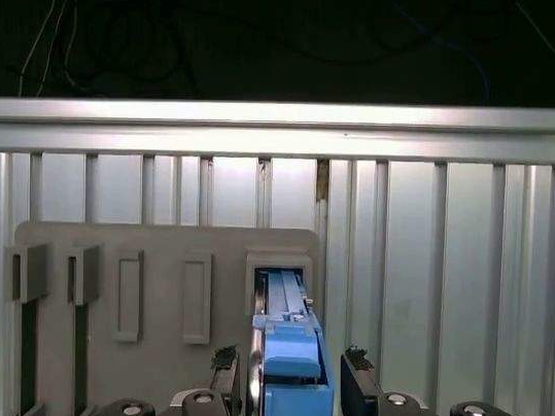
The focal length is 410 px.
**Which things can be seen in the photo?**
In view are a grey plate with raised slots, a blue object, a grooved metal surface, some cables and a black gripper.

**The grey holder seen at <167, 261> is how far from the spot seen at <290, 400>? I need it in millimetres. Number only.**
168

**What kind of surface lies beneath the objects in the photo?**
They are on a silvery, grooved metal surface.

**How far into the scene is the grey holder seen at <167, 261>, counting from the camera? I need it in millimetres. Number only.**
269

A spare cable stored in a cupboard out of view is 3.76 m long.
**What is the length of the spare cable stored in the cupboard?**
The spare cable is 3.76 m long.

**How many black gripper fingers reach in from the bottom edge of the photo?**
Two black gripper fingers reach in from the bottom edge.

